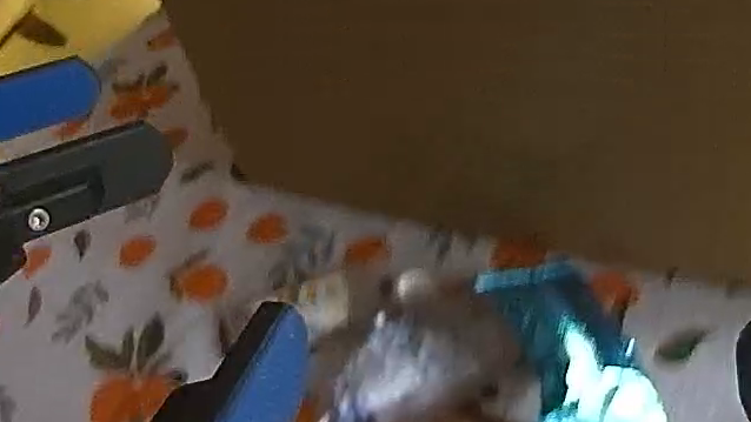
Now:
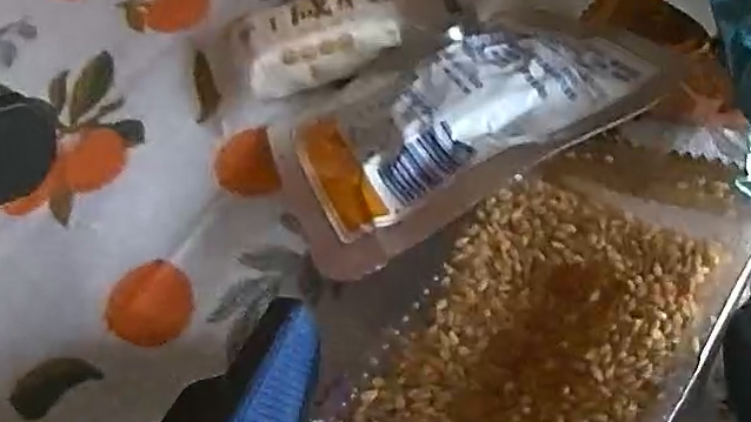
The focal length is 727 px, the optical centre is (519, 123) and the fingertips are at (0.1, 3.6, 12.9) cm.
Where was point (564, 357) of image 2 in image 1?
out of view
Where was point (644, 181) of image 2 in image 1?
out of view
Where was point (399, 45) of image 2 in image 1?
[345, 328]
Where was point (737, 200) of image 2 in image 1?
out of view
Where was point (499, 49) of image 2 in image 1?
[402, 339]
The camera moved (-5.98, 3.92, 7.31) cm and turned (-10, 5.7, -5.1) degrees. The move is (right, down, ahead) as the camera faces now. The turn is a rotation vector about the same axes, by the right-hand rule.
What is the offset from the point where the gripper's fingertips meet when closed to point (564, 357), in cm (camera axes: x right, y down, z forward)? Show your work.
Match in image 1: out of view, so can't triangulate
Depth by eye ~ 10.1 cm
Right of the camera ~ 0.6 cm
Down from the camera ~ 3.4 cm
From the fingertips = (right, down, depth) - fingertips = (0.6, 3.4, 10.1) - (0.1, 3.6, 12.9) = (0.5, -0.2, -2.8) cm
Would closing now pinch that exact spot? maybe
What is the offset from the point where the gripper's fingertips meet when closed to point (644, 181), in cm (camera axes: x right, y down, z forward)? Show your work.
Match in image 1: out of view, so can't triangulate
Depth by eye ~ 12.2 cm
Right of the camera = (x - centre x) * depth / focal length = (644 - 519) * 12.2 / 727 = 2.1 cm
Down from the camera = (y - centre y) * depth / focal length = (181 - 123) * 12.2 / 727 = 1.0 cm
From the fingertips = (right, down, depth) - fingertips = (2.1, 1.0, 12.2) - (0.1, 3.6, 12.9) = (2.0, -2.6, -0.7) cm
Would closing now pinch that exact spot? no
